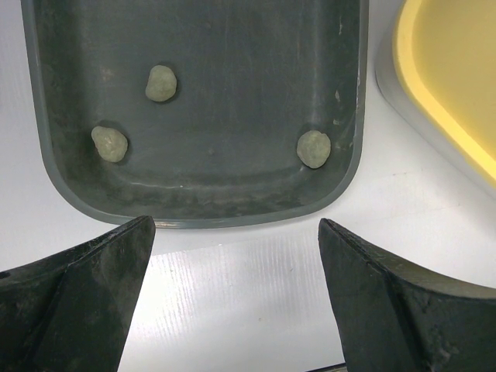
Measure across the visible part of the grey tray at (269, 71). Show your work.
Real size ≈ 25.9 cm
Opposite edges: (36, 113), (363, 113)
Size in the image = 363 − 36 = 327 px
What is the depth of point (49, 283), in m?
0.071
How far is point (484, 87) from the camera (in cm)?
22.0
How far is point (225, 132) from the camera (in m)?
0.304
